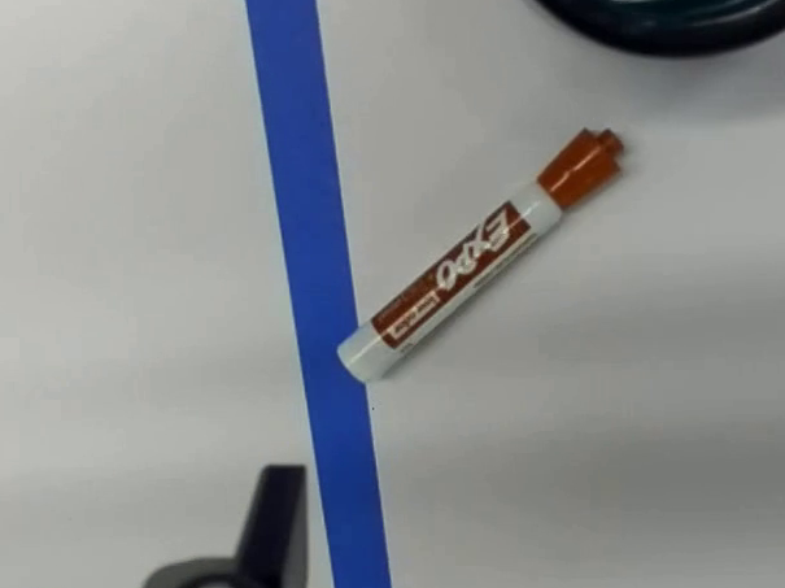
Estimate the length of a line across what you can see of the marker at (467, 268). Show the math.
Actual size ≈ 12.4 cm
Opposite edges: (351, 371), (617, 137)
Size in the image = √((617 - 351)² + (371 - 137)²) = 354 px
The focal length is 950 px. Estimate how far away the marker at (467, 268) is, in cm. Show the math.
Depth = focal length × actual size / size in the image = 950 × 12.4 / 354 = 33.3 cm
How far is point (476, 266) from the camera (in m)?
0.336
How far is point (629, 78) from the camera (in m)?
0.317
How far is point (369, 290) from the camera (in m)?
0.350
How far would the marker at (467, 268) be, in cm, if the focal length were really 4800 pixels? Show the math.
Depth = focal length × actual size / size in the image = 4800 × 12.4 / 354 = 168.1 cm
